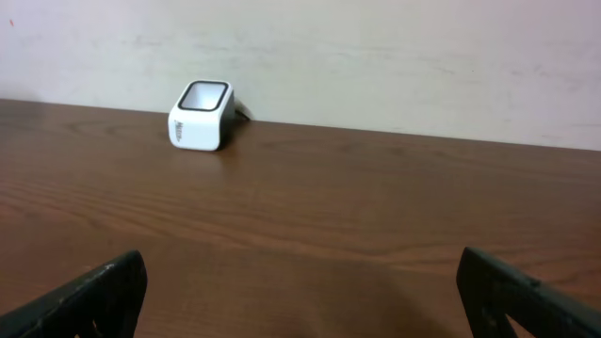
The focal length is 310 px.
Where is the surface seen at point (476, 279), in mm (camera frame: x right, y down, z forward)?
(49, 31, 86)

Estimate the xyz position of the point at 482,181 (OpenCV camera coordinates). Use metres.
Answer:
(0.263, 0.018, 0.441)

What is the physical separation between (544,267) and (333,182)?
247 millimetres

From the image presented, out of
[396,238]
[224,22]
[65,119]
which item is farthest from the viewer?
[65,119]

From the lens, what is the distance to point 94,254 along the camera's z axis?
1.010 feet

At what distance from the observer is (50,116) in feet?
2.014

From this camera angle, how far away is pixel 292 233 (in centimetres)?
34.0

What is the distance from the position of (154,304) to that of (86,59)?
56.8 cm

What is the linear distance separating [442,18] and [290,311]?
47.7cm

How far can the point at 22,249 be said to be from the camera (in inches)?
12.29

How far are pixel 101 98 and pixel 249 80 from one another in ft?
1.103

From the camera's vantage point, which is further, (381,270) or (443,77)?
(443,77)

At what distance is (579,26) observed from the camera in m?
0.455

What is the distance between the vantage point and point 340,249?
32.2 cm

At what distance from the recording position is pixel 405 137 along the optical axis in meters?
0.556

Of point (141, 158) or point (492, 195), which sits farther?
point (141, 158)

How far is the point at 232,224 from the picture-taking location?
351 millimetres

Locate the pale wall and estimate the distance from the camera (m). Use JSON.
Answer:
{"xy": [377, 56], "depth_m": 0.516}
